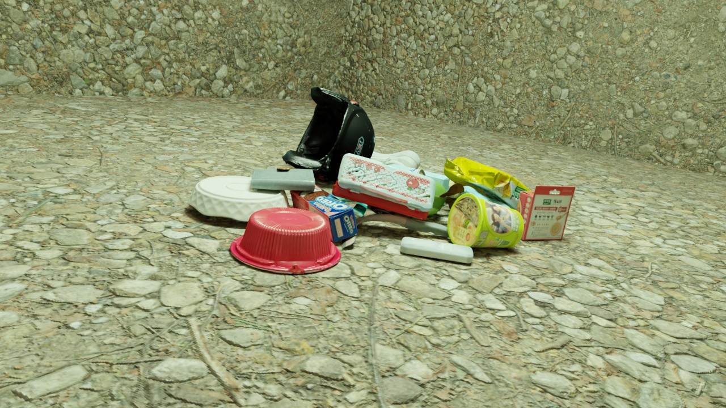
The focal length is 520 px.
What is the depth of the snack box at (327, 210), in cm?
105.0
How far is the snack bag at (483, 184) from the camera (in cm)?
128.2
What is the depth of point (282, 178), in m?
1.086
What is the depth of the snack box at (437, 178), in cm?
136.5
